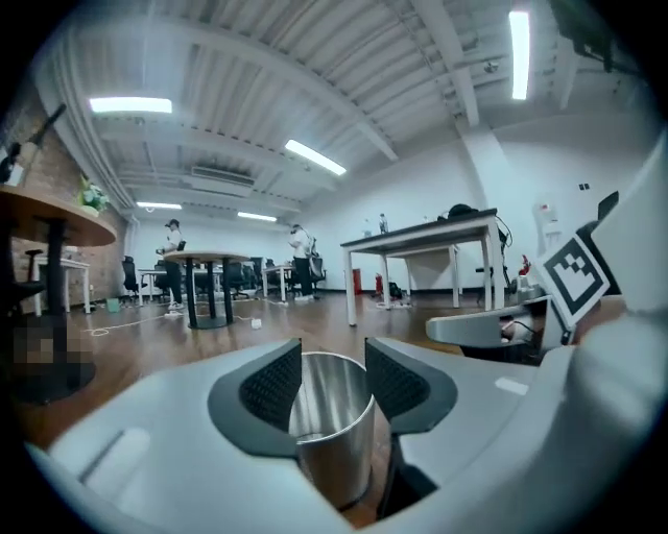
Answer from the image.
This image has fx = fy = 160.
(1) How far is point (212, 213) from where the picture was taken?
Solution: 4.13 meters.
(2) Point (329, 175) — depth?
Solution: 3.74 meters.
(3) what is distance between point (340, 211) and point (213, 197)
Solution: 3.69 meters.
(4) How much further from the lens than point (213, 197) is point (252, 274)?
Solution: 1.92 meters.
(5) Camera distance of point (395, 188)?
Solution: 2.91 meters.
